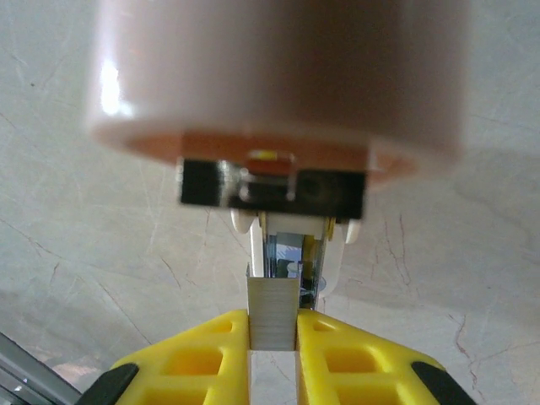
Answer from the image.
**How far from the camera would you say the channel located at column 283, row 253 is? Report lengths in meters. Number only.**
0.087

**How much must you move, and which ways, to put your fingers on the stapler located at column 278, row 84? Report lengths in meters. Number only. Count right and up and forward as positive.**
[0.001, 0.066, -0.011]

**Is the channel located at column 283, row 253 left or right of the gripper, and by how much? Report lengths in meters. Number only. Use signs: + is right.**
0.003

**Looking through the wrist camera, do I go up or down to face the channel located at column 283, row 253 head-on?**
up

